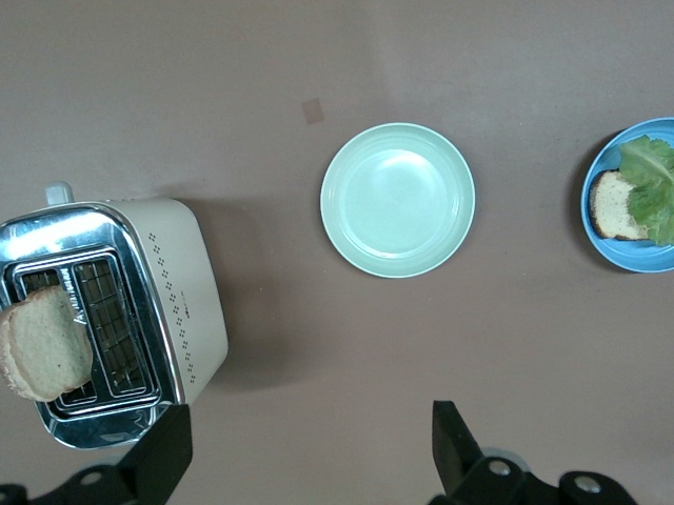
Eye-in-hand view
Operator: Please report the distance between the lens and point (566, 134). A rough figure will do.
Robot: 53 centimeters.
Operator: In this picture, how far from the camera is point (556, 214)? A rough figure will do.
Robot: 55 centimeters.
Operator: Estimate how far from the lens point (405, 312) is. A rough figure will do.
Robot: 57 centimeters.
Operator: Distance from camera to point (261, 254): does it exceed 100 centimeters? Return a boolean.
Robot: False
